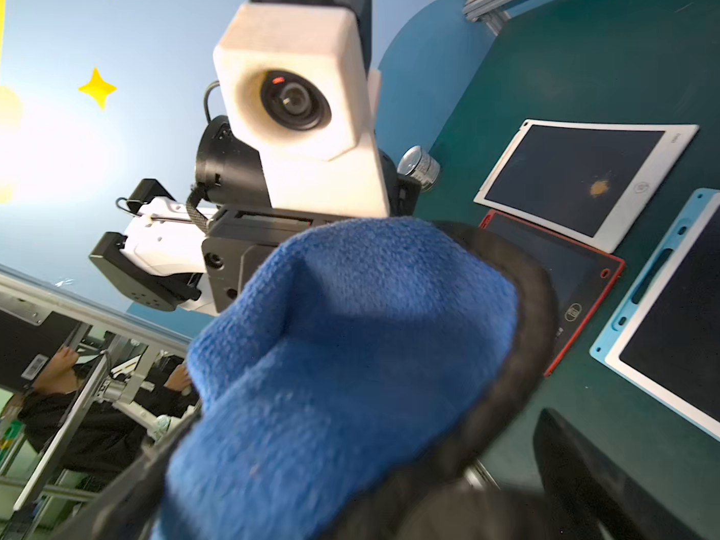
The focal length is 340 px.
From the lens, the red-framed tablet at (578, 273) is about 40 cm away.
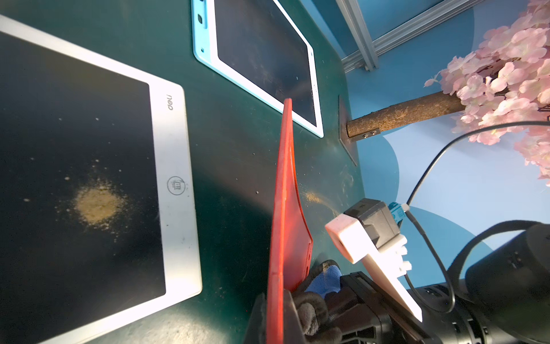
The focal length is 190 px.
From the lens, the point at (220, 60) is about 19 cm away.
